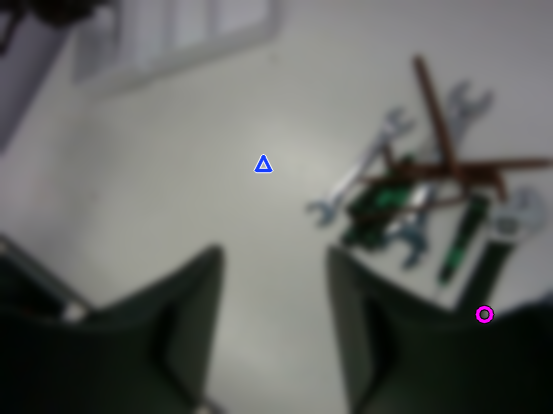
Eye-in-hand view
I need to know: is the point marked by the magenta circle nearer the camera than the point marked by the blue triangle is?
yes

